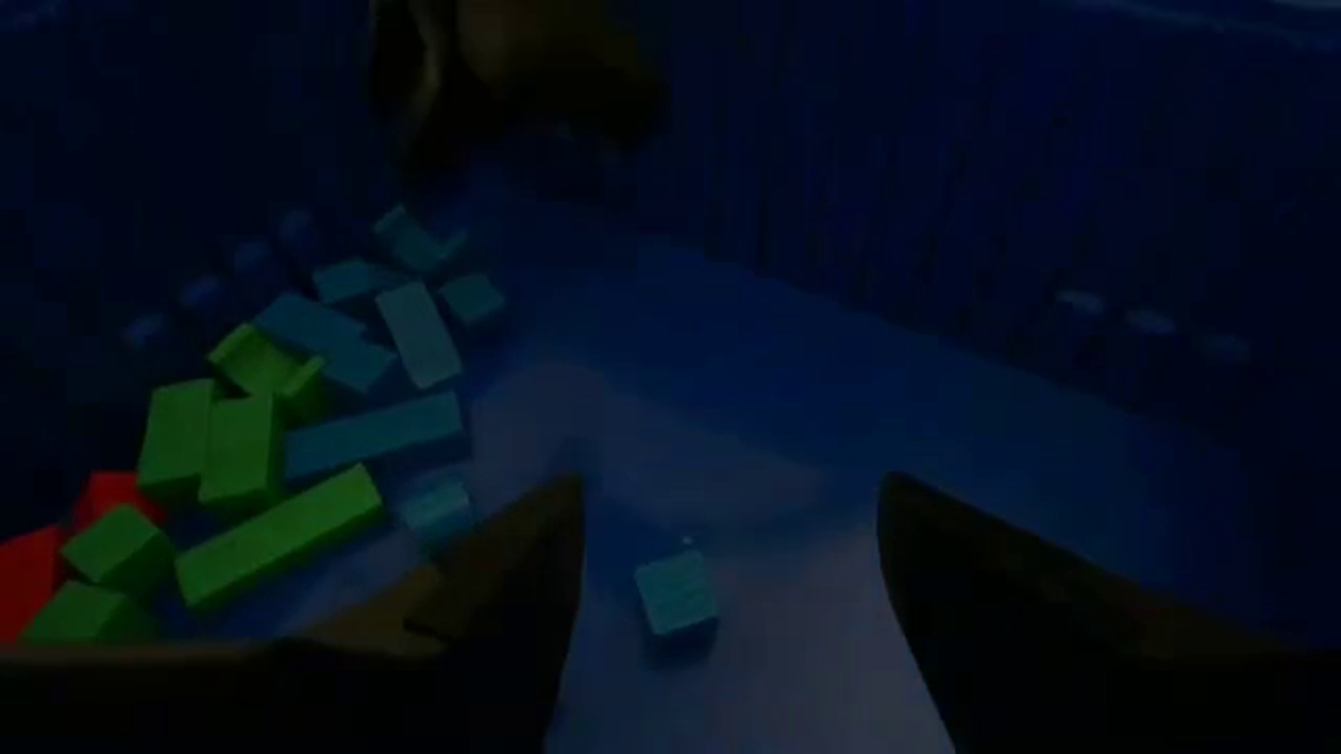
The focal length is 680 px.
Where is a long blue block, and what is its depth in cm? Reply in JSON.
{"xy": [411, 430], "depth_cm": 34.9}
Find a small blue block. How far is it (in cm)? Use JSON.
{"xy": [677, 597], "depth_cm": 27.9}
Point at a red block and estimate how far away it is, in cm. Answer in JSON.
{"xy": [38, 553], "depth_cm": 29.6}
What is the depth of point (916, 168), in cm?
33.1
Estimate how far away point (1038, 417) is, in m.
0.355
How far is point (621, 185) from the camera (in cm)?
44.0
